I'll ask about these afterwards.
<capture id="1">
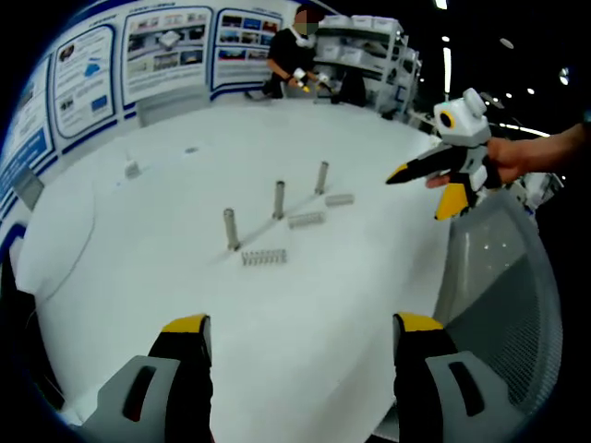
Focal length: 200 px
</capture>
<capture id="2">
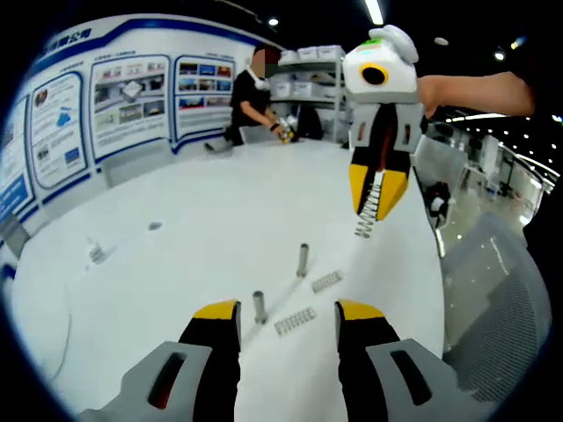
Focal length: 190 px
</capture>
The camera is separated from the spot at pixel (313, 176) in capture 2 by 690 mm.
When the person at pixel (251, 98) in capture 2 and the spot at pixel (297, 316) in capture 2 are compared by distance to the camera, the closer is the spot at pixel (297, 316) in capture 2.
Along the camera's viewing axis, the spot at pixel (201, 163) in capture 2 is 840 mm out.
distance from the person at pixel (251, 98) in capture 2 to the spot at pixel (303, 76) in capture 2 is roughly 2745 mm
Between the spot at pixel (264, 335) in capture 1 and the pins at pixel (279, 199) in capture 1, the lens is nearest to the spot at pixel (264, 335) in capture 1.
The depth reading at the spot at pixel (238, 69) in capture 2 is 2017 mm.
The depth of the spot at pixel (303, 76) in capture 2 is 3017 mm.
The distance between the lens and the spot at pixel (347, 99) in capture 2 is 2481 mm.
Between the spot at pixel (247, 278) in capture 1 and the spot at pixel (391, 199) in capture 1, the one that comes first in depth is the spot at pixel (247, 278) in capture 1.
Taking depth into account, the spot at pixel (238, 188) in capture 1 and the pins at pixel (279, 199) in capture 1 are 105 mm apart.
